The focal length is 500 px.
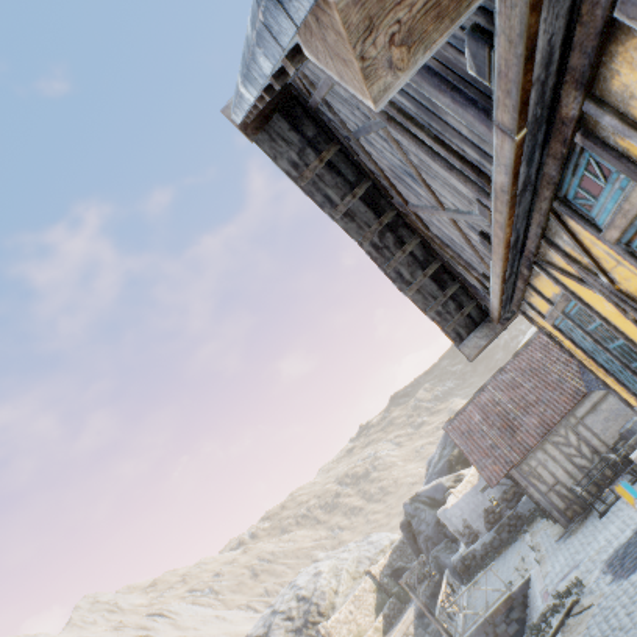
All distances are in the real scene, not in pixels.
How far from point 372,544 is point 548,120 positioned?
4893cm

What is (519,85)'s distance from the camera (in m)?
1.70

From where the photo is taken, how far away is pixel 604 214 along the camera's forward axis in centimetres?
261

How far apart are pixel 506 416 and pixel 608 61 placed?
2123cm

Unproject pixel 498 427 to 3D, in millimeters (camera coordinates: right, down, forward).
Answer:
(7830, 4624, 21006)

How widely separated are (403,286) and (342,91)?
10.0 ft

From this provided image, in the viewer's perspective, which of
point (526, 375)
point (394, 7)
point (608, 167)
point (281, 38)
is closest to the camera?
point (394, 7)

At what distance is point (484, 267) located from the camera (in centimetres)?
462

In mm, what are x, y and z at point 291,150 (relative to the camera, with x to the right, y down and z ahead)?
(-262, -1778, 5253)

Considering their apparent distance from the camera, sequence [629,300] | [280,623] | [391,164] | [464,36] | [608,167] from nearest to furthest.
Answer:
[464,36]
[608,167]
[629,300]
[391,164]
[280,623]

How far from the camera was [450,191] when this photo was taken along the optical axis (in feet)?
11.8

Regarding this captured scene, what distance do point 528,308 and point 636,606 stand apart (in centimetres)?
935

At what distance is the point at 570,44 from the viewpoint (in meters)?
1.71

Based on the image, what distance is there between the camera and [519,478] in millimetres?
19376

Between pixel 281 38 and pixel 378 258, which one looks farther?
pixel 378 258

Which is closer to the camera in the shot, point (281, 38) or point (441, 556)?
point (281, 38)

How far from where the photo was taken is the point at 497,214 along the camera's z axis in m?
3.02

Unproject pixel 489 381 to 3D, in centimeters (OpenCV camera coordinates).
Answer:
(812, 293, 2295)

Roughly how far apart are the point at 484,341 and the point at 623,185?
4.81m

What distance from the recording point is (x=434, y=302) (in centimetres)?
656

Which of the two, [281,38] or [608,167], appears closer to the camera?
[281,38]

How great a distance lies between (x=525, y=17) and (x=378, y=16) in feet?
2.63

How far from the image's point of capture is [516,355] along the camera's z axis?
22763 millimetres
